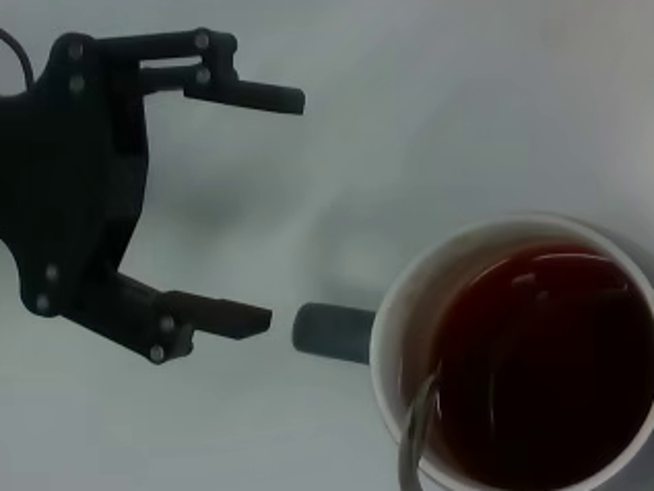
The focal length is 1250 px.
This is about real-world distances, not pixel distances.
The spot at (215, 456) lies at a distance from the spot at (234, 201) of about 10 cm.
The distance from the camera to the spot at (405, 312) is 40 cm.
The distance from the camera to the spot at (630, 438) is 40 cm.
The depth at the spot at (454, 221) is 44 cm.
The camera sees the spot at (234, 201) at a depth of 47 cm.
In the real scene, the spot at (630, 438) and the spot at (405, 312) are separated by 8 cm, point to point.
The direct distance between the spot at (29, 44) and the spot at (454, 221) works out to 20 cm.
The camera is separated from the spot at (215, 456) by 46 cm.
